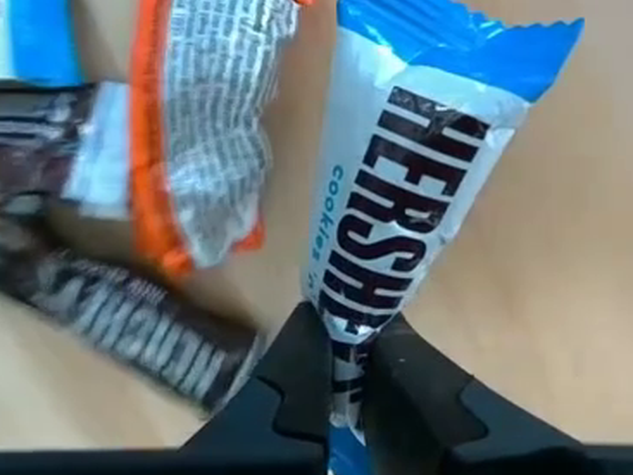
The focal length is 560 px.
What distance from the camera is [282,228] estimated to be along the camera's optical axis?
128 millimetres

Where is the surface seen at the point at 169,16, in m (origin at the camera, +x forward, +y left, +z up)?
(0.100, 0.026, 0.040)

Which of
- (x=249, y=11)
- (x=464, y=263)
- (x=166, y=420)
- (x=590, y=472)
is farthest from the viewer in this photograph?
(x=166, y=420)

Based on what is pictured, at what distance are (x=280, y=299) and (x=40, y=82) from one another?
0.237 feet

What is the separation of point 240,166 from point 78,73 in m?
0.048

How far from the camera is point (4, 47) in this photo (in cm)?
12.0

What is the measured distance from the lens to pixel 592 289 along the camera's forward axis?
11.4cm

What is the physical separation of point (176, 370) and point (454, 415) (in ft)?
0.267

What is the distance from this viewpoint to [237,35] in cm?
9.8

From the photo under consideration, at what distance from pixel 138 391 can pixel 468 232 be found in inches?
3.81

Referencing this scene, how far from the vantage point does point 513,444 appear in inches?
2.29

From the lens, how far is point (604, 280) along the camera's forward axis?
113mm

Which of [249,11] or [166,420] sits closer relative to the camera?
[249,11]

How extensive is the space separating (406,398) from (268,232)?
0.219 feet

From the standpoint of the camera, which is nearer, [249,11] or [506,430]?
[506,430]

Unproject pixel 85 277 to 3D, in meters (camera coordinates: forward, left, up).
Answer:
(0.129, 0.054, -0.009)

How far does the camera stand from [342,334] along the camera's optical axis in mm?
90

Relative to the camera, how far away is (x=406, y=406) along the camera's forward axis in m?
0.069

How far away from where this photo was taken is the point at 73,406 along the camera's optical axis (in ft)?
0.520

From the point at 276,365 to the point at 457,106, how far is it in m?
0.042

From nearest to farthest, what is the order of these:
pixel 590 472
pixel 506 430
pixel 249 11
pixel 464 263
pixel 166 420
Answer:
pixel 590 472, pixel 506 430, pixel 249 11, pixel 464 263, pixel 166 420

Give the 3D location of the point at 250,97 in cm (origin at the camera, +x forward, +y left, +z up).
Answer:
(10.1, 1.2, 2.5)
